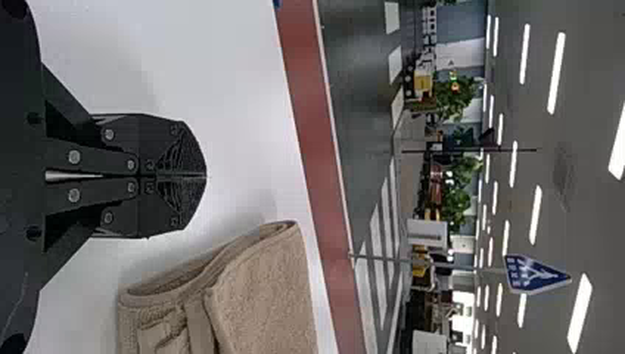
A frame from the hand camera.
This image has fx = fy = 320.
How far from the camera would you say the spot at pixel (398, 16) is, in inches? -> Maybe 301.4 in.
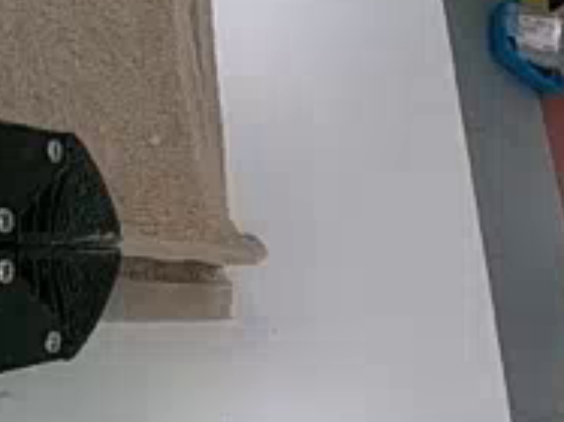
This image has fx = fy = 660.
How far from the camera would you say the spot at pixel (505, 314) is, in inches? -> Maybe 66.9 in.
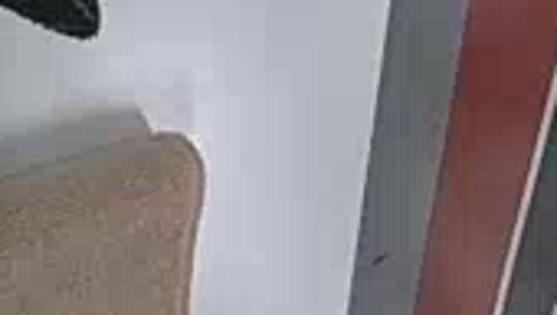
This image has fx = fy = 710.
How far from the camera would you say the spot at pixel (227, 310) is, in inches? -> Maybe 18.3 in.
